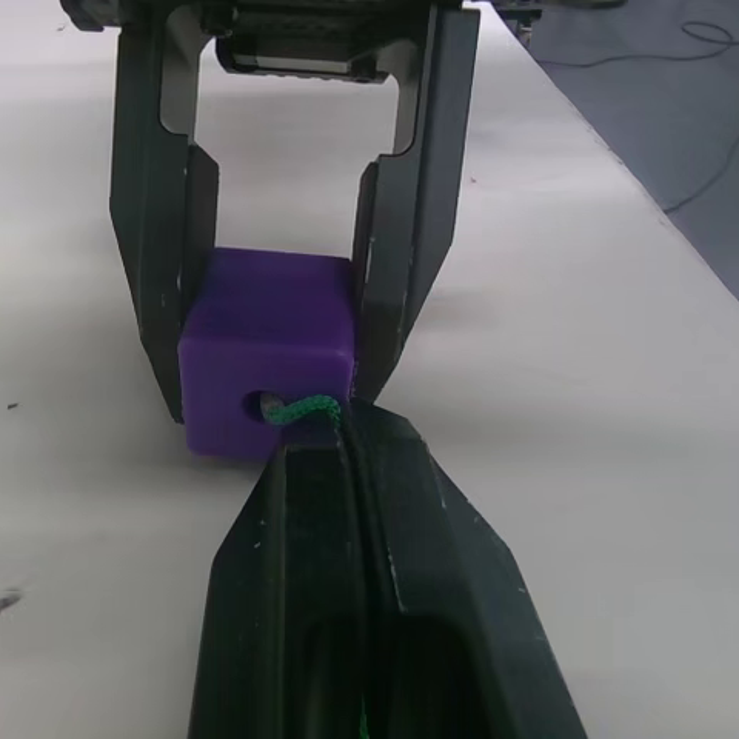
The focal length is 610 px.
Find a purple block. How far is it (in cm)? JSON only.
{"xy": [270, 327], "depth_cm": 9.5}
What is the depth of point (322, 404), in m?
0.10
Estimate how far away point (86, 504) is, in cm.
10.9
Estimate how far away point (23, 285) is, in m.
0.15
